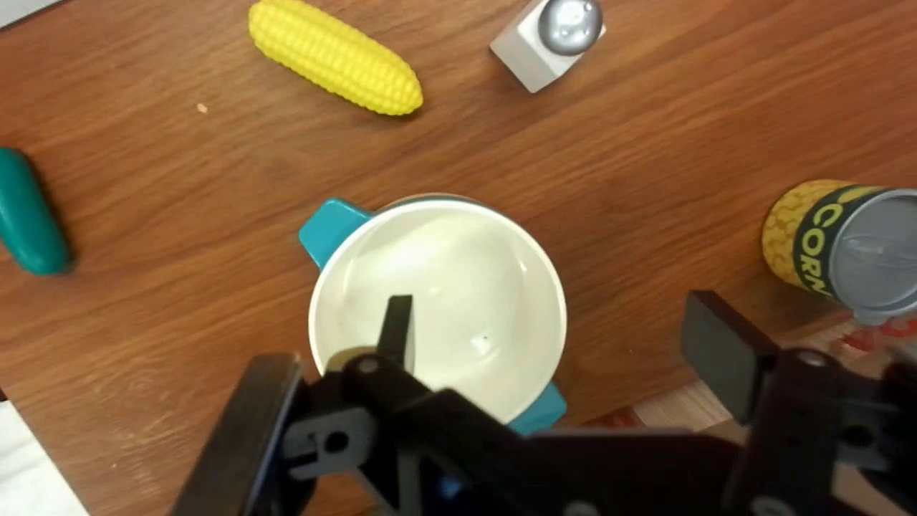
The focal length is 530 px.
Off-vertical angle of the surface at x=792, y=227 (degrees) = 1 deg
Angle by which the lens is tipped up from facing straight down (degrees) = 14 deg
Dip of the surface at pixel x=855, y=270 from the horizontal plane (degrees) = 26 deg
